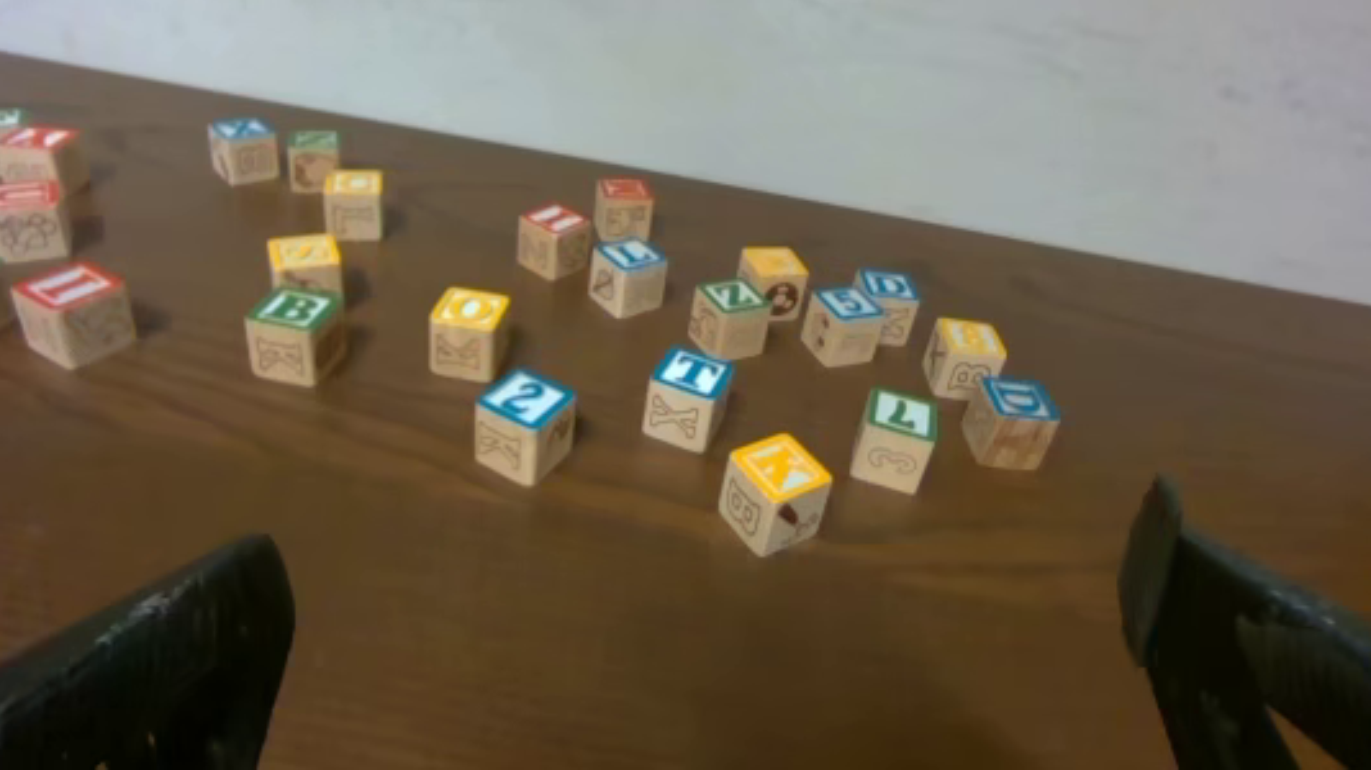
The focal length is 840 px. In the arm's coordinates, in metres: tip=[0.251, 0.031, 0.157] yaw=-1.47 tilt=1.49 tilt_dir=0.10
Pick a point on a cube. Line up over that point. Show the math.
Cube: at (686, 401)
Spot straight below the gripper: below the image
Offset right in the image ≈ 0.008 m
Offset up in the image ≈ 0.220 m
Image right, in the arm's axes = (cos(yaw), sin(yaw)) = (cos(-1.47), sin(-1.47)) = (0.101, -0.995)
Image up, in the arm's axes = (-sin(yaw), cos(yaw)) = (0.995, 0.101)
Move = offset right · image right + offset up · image up = 0.008 · (0.101, -0.995) + 0.220 · (0.995, 0.101) = (0.220, 0.014) m
Target = tip + move = (0.251, 0.031) + (0.220, 0.014) = (0.471, 0.045) m
Length of the move = √(0.220² + 0.014²) = 0.220 m
Lined up before moving (within 0.02 m)? 0.220 ≥ 0.02, so no
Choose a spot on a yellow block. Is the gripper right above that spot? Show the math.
Yellow block: at (468, 309)
Spot straight below the gripper: below the image
Offset right in the image ≈ -0.093 m
Offset up in the image ≈ 0.261 m
Image right, in the arm's axes = (cos(yaw), sin(yaw)) = (cos(-1.47), sin(-1.47)) = (0.101, -0.995)
Image up, in the arm's axes = (-sin(yaw), cos(yaw)) = (0.995, 0.101)
Move = offset right · image right + offset up · image up = -0.093 · (0.101, -0.995) + 0.261 · (0.995, 0.101) = (0.250, 0.119) m
Target = tip + move = (0.251, 0.031) + (0.250, 0.119) = (0.501, 0.150) m
Length of the move = √(0.250² + 0.119²) = 0.277 m
Lined up (within 0.02 m)? 0.277 ≥ 0.02, so no
